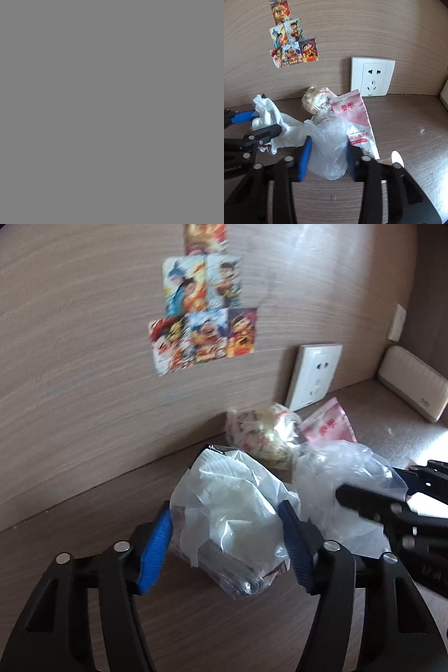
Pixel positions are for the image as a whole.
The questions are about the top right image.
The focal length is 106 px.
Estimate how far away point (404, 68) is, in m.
0.159
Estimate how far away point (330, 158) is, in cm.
10.6
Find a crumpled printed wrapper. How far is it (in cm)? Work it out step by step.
Position in the image: (315, 101)
Edge pixels: (309, 112), (326, 87)
Size in the image = √((326 - 309)² + (112 - 87)²) = 30 px
Physical size ≈ 5.1 cm
Distance from the camera = focal length × physical size / size in the image = 106 × 5.1 / 30 = 18.0 cm
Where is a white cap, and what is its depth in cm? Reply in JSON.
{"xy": [395, 157], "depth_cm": 8.3}
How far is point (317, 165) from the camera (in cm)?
11.0
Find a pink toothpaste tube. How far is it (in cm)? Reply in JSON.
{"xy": [353, 118], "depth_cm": 14.8}
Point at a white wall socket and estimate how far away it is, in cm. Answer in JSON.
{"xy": [372, 76], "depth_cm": 17.3}
